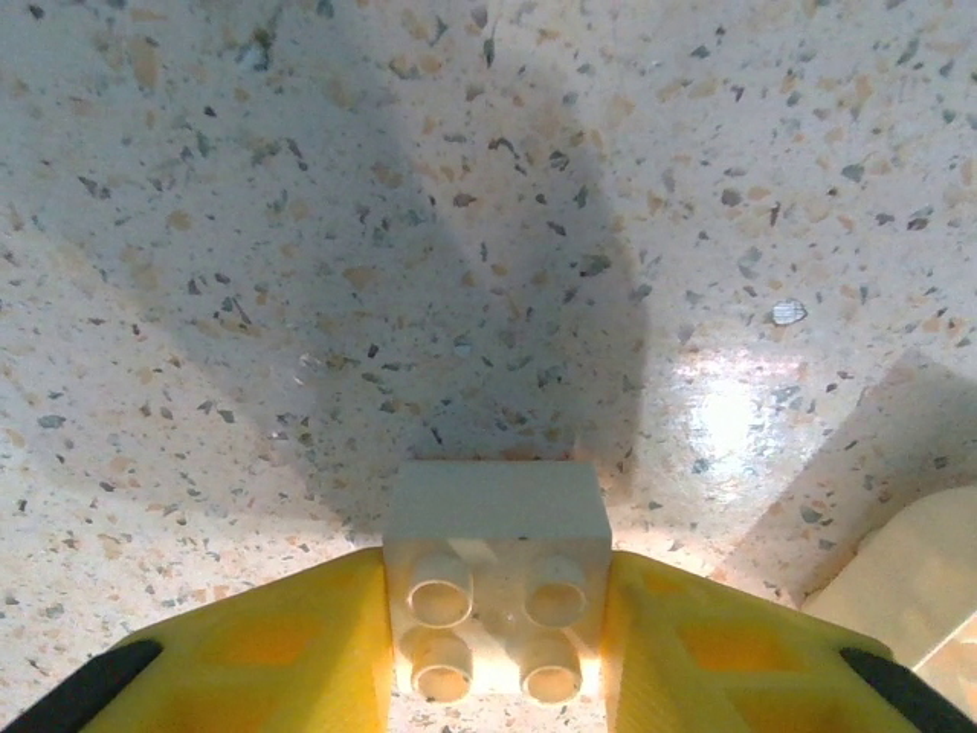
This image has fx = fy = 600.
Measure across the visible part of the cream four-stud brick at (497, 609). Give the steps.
True size ≈ 3.7 cm
Opposite edges: (497, 463), (497, 692)
Size in the image = 692 - 463 = 229 px
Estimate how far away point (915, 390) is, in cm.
9.3
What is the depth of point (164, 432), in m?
0.097
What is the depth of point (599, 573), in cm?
8.6
